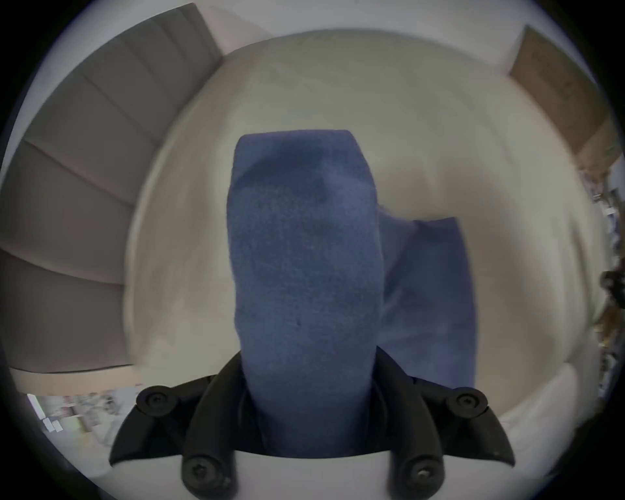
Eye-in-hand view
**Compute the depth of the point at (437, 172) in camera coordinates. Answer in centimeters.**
16 centimeters

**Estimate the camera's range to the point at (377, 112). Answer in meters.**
0.17 meters

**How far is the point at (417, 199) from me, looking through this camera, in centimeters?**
16 centimeters

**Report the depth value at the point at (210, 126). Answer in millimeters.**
214 millimeters

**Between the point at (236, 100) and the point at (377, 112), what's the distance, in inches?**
8 inches

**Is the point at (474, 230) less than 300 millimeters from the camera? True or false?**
True

